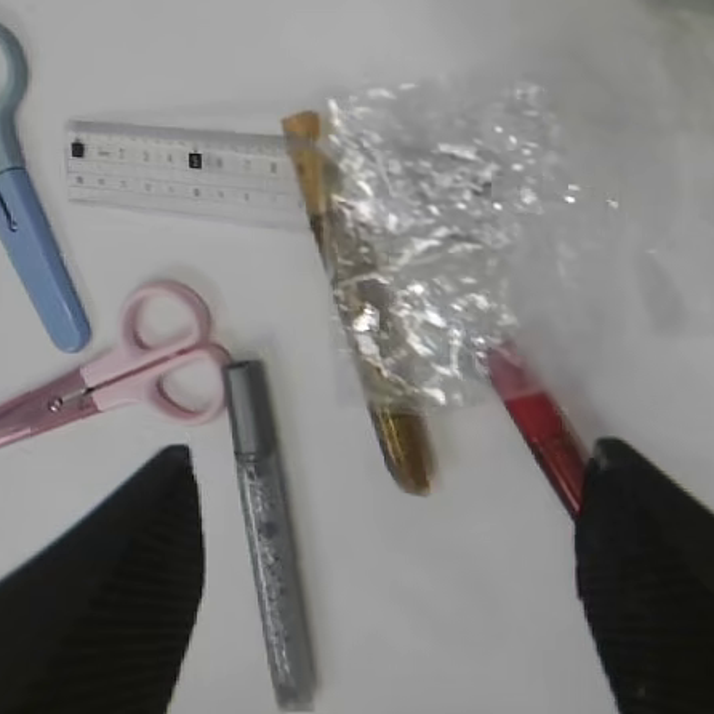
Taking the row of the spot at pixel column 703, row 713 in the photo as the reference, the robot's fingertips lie above it.
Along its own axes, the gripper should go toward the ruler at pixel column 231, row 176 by 4.9 centimeters to the left and 0.2 centimeters up.
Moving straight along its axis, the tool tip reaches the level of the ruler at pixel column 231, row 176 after 15.9 centimeters.
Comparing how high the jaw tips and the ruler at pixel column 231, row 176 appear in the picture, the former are lower.
